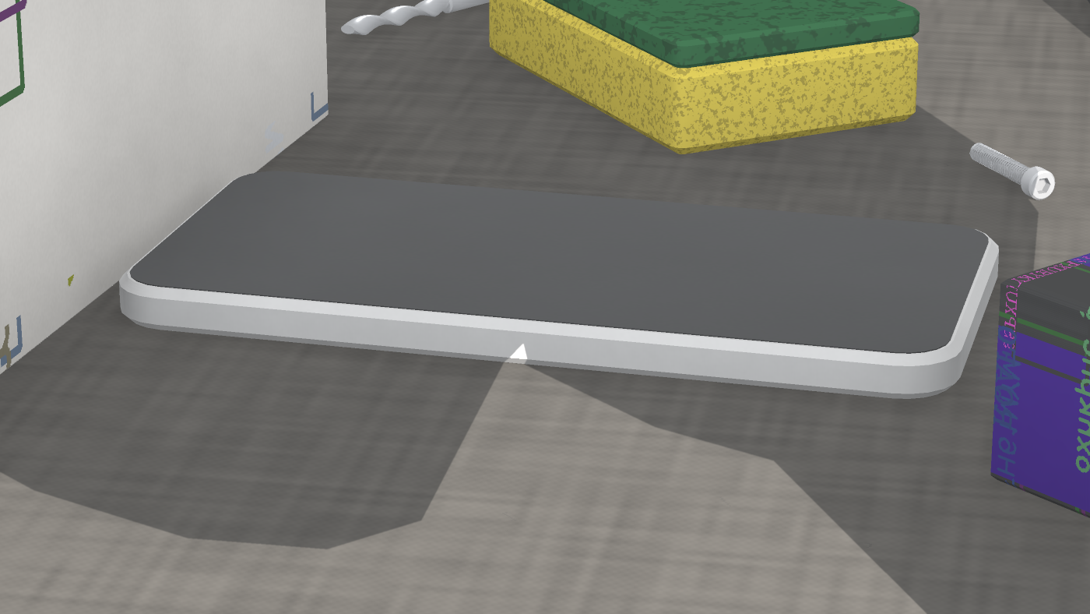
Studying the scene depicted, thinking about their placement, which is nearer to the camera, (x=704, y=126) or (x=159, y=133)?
(x=159, y=133)

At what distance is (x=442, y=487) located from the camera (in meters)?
0.491

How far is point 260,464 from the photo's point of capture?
50.0cm

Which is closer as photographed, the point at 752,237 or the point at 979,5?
the point at 752,237

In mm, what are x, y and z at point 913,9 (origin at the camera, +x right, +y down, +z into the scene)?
(79, -64, 671)

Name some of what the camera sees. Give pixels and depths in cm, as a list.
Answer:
- bolt [1015,171]: 63.2 cm

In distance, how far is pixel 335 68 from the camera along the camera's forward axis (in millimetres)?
720

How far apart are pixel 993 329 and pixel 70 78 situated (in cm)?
17.0

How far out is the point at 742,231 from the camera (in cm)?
58.4

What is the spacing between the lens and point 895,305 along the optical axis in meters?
0.545

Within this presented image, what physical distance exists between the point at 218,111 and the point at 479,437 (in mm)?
136

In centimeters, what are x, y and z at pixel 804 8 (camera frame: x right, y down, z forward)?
(5.6, -6.4, 67.2)

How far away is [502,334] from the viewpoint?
539 mm

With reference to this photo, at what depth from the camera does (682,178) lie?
2.104 ft

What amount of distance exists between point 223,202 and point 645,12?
117 mm

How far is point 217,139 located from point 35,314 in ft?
0.281

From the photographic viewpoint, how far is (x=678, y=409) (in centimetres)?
52.2

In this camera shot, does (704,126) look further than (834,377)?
Yes
